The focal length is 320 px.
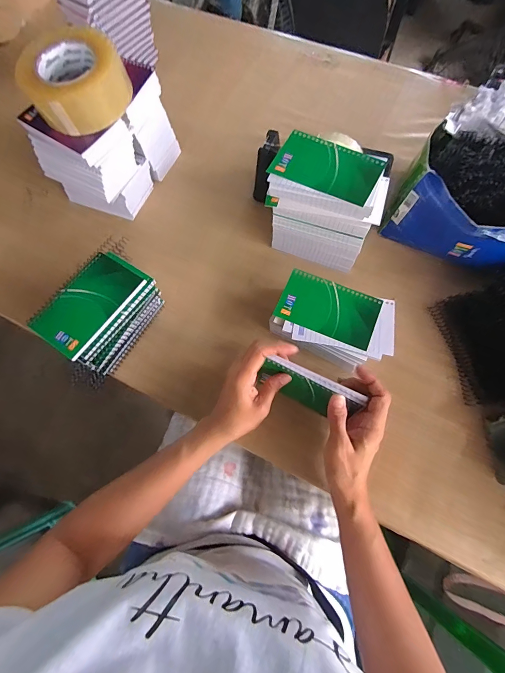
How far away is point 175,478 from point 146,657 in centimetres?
18.1

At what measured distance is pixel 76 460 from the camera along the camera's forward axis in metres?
1.43

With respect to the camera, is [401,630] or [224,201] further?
[224,201]

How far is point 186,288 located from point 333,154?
28.0 centimetres

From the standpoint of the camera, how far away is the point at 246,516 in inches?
20.80

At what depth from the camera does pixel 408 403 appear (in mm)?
447

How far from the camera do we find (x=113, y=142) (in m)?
0.47

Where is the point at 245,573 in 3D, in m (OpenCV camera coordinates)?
(-0.008, 0.238, 0.325)

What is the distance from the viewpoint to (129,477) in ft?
1.23

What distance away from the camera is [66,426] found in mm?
1434

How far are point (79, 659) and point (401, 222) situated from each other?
0.57 m

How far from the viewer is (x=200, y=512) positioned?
0.53 meters

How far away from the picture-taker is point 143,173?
0.56 m

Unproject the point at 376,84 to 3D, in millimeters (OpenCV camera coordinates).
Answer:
(268, -544, 699)

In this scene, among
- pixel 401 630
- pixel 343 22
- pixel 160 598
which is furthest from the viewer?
pixel 343 22

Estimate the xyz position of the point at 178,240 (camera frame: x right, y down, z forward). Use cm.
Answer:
(-12.7, -16.6, 56.0)

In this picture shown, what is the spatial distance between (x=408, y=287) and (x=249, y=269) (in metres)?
0.26

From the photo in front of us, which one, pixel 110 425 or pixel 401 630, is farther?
pixel 110 425

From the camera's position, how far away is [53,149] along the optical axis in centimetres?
48.2

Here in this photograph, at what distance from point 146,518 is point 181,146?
2.088ft

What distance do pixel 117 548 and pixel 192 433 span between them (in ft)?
0.47

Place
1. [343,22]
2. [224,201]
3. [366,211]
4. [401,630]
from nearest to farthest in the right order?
[401,630] → [366,211] → [224,201] → [343,22]

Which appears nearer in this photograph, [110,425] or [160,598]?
[160,598]
